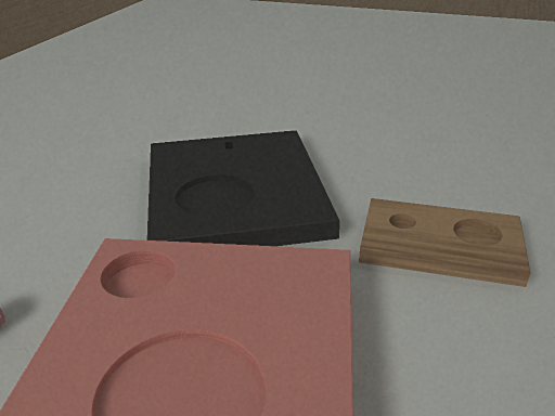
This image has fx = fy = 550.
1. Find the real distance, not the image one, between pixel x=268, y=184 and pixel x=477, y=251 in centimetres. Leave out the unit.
10.5
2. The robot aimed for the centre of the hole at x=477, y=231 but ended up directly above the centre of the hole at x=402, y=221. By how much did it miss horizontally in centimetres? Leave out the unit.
3.3
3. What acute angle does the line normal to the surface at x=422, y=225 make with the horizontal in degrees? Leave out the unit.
89
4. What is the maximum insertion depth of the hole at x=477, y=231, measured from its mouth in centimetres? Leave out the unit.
0.5
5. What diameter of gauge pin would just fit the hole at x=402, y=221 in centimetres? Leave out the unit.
1.2
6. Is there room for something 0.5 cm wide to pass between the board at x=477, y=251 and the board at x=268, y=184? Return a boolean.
true
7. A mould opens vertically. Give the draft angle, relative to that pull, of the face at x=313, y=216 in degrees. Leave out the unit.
90
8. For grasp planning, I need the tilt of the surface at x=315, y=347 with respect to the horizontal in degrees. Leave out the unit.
0
